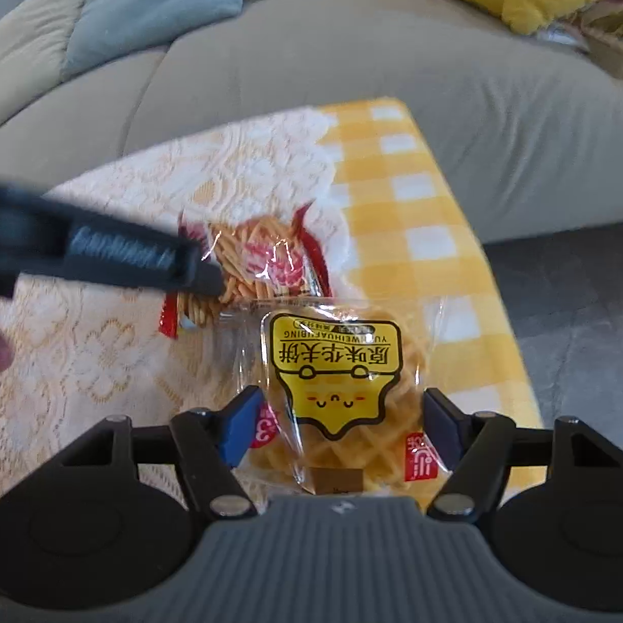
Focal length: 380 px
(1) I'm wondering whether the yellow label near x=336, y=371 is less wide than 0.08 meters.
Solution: yes
